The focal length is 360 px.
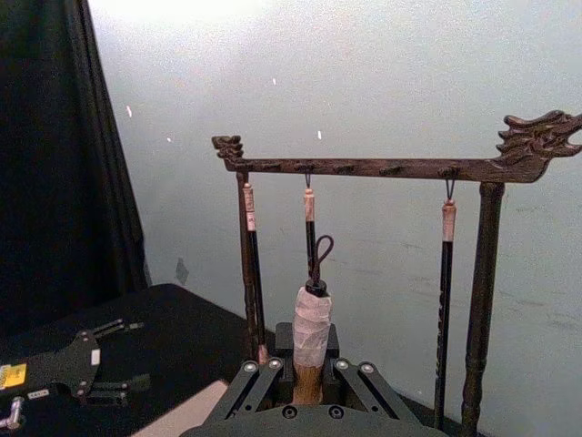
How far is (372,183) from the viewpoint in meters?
0.46

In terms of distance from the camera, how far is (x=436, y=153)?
39.2 cm

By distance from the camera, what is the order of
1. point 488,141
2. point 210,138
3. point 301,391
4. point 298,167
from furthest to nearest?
point 210,138, point 488,141, point 298,167, point 301,391

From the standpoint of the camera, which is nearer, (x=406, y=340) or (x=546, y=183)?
(x=546, y=183)

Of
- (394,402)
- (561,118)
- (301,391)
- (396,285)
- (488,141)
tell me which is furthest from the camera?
(396,285)

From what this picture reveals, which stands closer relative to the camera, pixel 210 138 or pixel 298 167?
pixel 298 167

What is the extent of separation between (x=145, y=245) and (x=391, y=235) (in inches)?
30.51

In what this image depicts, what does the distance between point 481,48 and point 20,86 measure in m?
0.95

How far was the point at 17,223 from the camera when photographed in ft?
2.72

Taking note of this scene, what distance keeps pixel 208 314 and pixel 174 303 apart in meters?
0.11

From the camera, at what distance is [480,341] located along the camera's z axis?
23.9 centimetres

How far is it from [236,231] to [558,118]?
56.7 centimetres

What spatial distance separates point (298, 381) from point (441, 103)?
1.113 feet

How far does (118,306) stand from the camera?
837 millimetres

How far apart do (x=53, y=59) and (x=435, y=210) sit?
37.34 inches

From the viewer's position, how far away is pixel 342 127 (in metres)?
0.47

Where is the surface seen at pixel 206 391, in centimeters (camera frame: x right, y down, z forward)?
(-12.1, 25.6, 52.6)

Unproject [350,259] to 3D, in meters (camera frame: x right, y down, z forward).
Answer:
(0.088, 0.057, 0.511)

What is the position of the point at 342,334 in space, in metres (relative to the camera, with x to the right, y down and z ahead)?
(0.083, 0.180, 0.556)

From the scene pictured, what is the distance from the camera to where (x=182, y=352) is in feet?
2.08

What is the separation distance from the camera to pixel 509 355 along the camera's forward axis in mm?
386

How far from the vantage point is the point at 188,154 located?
0.75 metres

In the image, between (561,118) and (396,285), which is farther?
(396,285)
